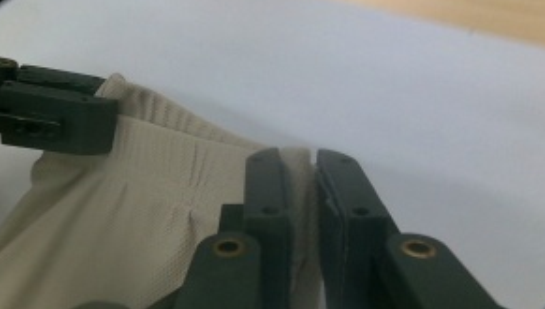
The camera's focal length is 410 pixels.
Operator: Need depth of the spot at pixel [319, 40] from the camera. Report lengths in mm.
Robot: 240mm
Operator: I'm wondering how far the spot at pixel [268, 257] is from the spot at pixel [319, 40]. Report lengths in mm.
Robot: 187mm
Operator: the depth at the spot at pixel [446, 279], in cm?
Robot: 6.1cm
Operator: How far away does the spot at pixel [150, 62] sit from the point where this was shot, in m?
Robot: 0.263m
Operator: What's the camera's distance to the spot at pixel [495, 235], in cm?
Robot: 15.0cm
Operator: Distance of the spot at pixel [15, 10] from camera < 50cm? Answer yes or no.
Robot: yes
